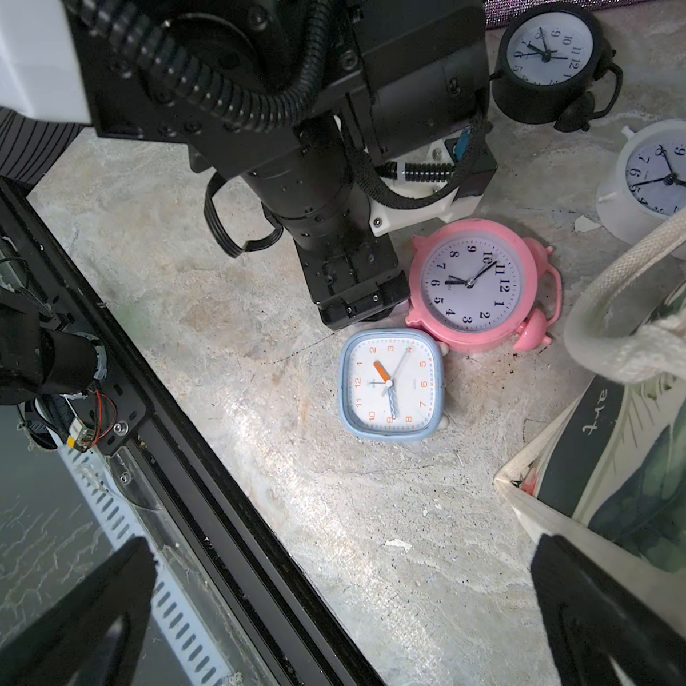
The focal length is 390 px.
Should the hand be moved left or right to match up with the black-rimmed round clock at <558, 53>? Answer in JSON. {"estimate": "right"}
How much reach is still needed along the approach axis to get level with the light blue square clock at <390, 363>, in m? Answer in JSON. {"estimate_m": 0.241}
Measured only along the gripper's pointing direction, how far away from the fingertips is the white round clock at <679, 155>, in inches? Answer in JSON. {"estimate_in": 11.1}
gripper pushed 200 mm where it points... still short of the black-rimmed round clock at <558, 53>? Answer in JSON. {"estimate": true}
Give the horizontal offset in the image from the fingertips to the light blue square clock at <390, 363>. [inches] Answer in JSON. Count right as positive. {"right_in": 1.8}
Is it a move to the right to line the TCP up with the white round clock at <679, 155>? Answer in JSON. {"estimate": true}
